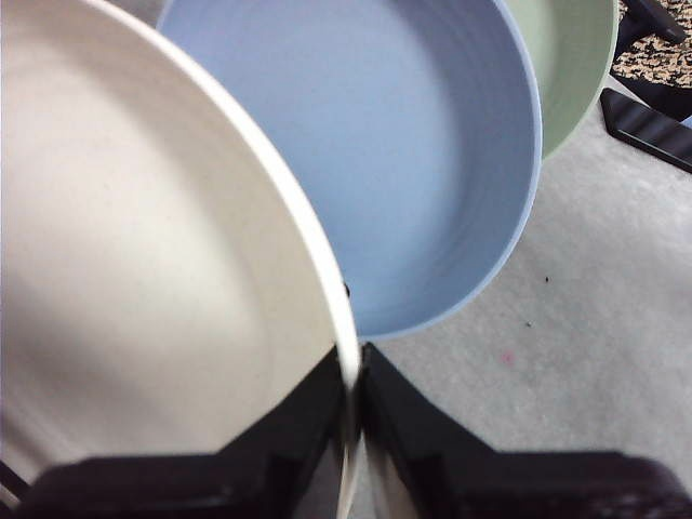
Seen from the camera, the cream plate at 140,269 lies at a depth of 6 in.
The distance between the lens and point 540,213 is 17 in.
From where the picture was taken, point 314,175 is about 10 in away.
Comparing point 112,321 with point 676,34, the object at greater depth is point 676,34.
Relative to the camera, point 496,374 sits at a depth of 13 in.
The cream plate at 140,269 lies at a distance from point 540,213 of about 14 in.
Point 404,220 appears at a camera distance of 10 in.
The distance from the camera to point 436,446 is 3 in.
